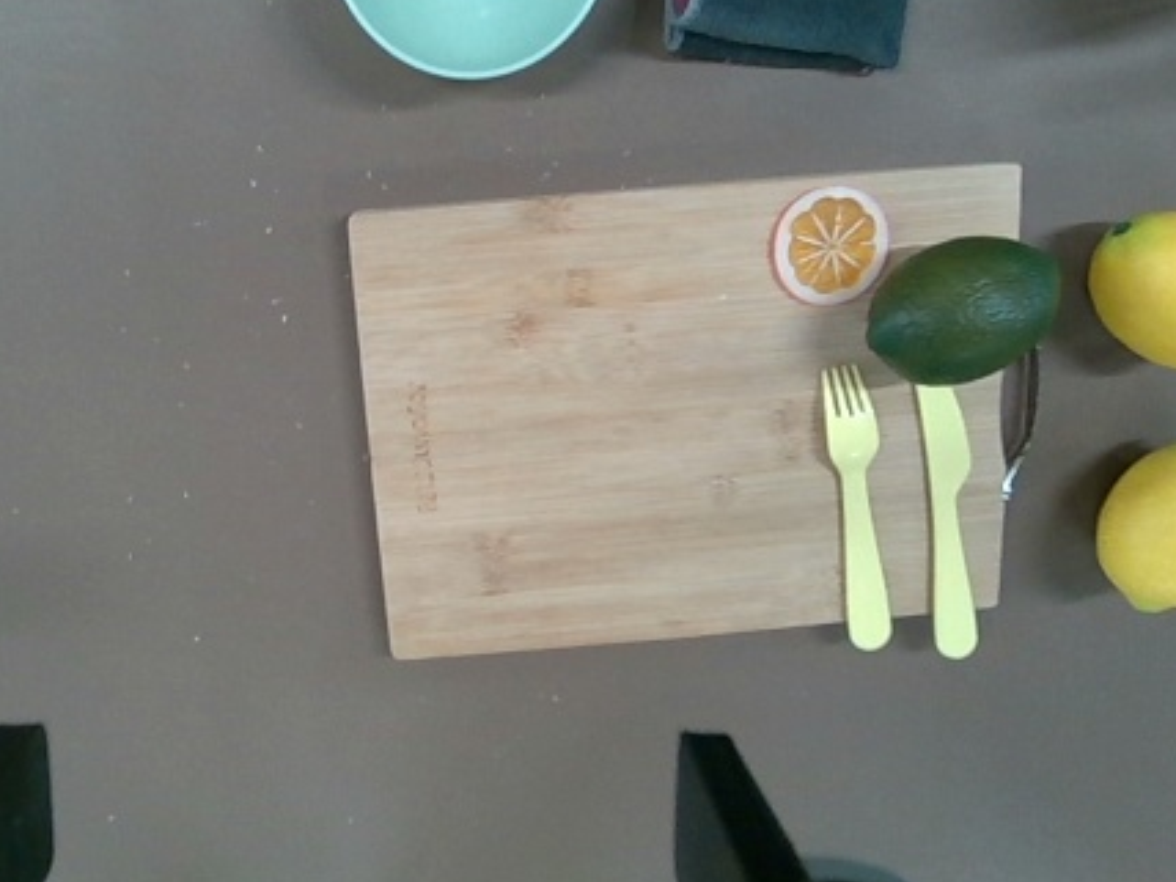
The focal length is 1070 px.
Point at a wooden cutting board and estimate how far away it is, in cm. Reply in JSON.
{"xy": [658, 408], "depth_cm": 54.1}
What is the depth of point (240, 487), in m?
0.560
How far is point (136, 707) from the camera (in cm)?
58.9
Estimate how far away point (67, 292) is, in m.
0.534
